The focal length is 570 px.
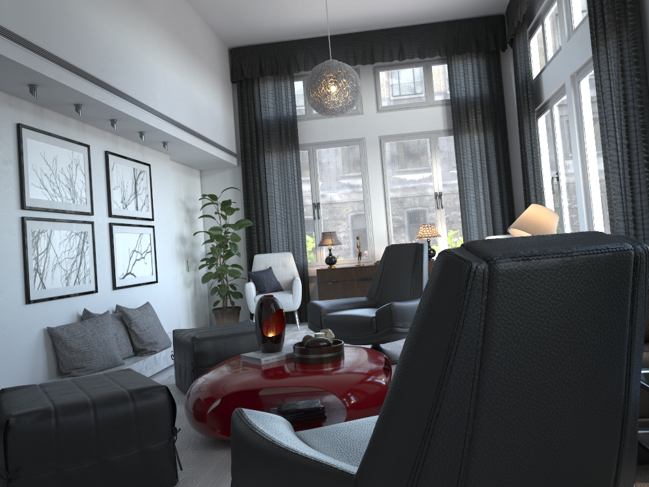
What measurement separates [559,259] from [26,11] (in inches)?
122

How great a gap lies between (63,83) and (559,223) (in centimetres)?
451

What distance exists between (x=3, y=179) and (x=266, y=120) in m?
3.76

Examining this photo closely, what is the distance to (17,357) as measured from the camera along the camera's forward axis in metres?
3.33

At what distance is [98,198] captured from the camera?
14.2 ft

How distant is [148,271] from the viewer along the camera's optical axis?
5060 mm

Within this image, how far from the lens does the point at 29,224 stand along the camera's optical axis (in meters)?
3.48

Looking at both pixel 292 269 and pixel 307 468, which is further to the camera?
pixel 292 269

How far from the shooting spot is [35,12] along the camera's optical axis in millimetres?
3047

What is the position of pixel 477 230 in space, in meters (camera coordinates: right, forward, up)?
(1.70, 6.39, 0.15)

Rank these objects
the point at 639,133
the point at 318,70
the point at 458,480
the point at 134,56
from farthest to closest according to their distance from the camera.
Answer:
the point at 318,70 > the point at 134,56 > the point at 639,133 > the point at 458,480

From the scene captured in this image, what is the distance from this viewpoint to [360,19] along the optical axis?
6.22m

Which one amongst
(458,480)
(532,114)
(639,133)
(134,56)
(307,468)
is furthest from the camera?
(532,114)

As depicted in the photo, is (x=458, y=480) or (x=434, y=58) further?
(x=434, y=58)

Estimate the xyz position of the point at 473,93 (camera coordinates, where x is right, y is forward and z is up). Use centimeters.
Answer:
(169, 641, 169)

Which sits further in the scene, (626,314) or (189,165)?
(189,165)

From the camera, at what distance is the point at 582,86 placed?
454 cm

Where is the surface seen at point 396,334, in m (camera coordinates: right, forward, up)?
(0.46, 3.69, -0.58)

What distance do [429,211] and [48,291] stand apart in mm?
4229

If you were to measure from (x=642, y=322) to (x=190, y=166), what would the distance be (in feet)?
19.8

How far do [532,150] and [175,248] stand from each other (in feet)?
12.2

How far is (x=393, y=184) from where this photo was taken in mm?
6646

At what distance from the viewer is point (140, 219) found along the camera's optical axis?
16.4 feet
